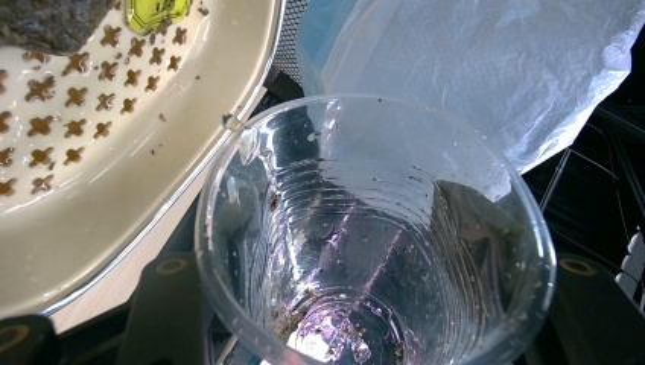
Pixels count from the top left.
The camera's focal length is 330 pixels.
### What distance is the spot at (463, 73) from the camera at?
Somewhere near 17.8 cm.

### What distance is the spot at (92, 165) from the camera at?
Somewhere near 12.1 cm.

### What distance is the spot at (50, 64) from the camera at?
Somewhere near 8.7 cm.

